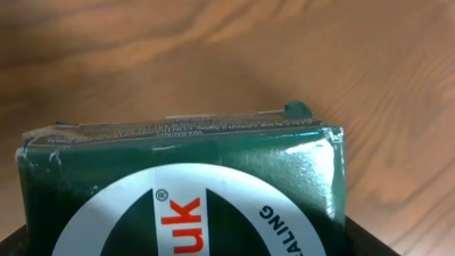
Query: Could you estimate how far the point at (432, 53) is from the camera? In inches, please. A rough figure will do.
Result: 20 inches
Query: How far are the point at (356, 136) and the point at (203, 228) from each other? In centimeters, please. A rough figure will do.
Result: 31 centimeters
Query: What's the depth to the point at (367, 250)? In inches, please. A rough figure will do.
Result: 3 inches
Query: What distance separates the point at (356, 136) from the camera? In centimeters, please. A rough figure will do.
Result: 36 centimeters
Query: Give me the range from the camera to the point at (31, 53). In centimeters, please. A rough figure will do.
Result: 20 centimeters
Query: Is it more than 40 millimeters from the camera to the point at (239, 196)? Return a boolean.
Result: true
